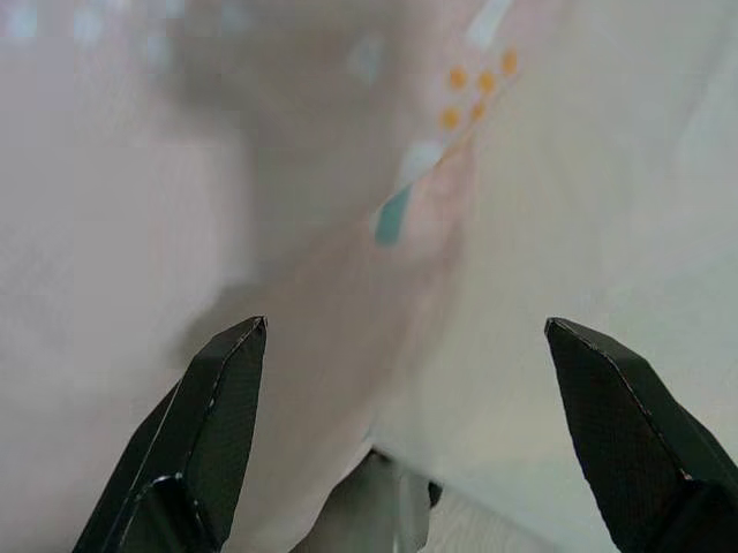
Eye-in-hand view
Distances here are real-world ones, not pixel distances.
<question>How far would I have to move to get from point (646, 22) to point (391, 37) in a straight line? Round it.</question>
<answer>15 cm</answer>
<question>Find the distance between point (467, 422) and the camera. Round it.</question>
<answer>24 cm</answer>
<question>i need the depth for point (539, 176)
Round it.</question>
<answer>21 cm</answer>
